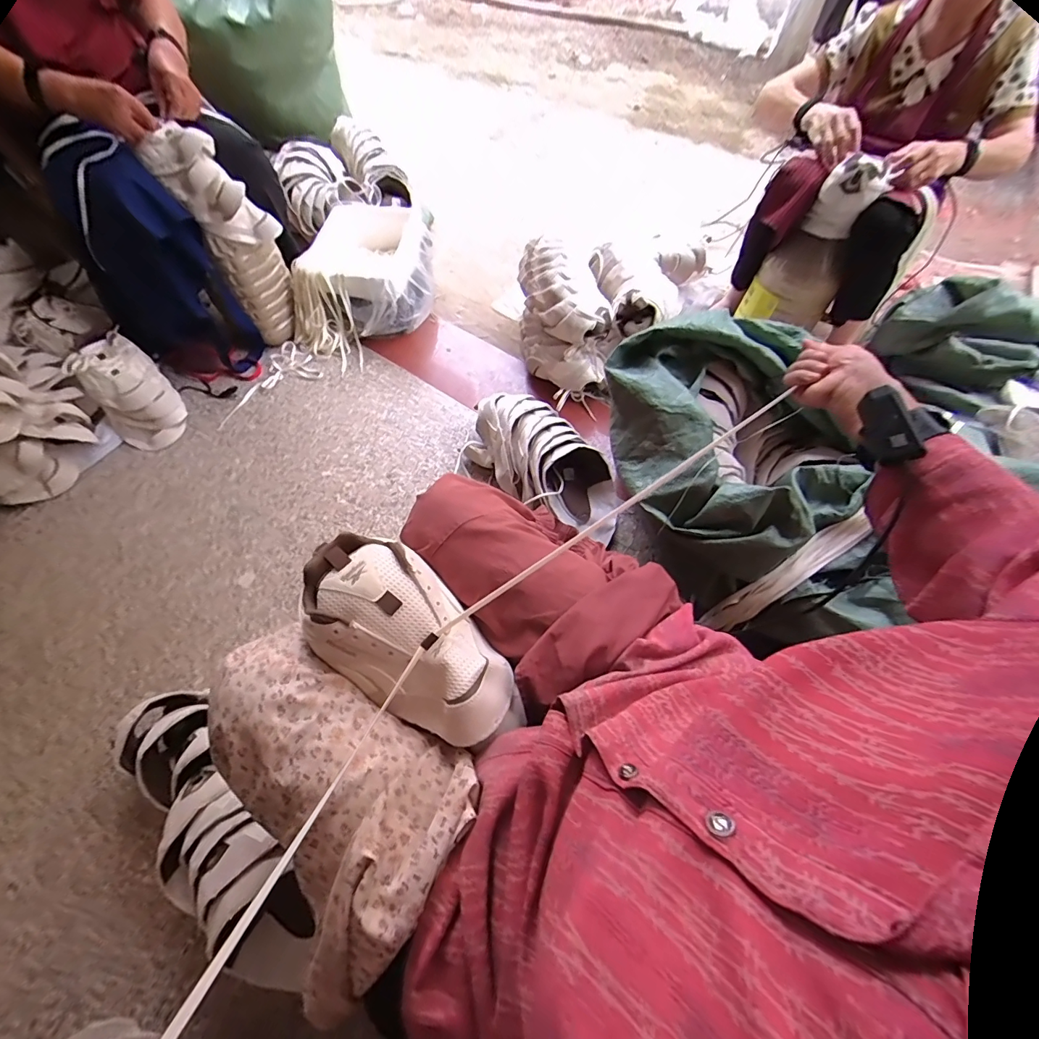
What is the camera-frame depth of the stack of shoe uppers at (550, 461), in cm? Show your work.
Edge pixels: (474, 429), (621, 501)
True size across the view ≈ 35.3 cm
Size in pixels = √((621 − 474)² + (501 − 429)²) = 164 px
Focal length ≈ 440 px
Distance = focal length × true size ÷ size in pixels = 440 × 35.3 ÷ 164 = 94.7 cm
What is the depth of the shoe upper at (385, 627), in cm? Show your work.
Edge pixels: (314, 552), (497, 736)
True size across the view ≈ 23.9 cm
Size in pixels = √((497 − 314)² + (736 − 552)²) = 260 px
Distance = focal length × true size ÷ size in pixels = 440 × 23.9 ÷ 260 = 40.4 cm
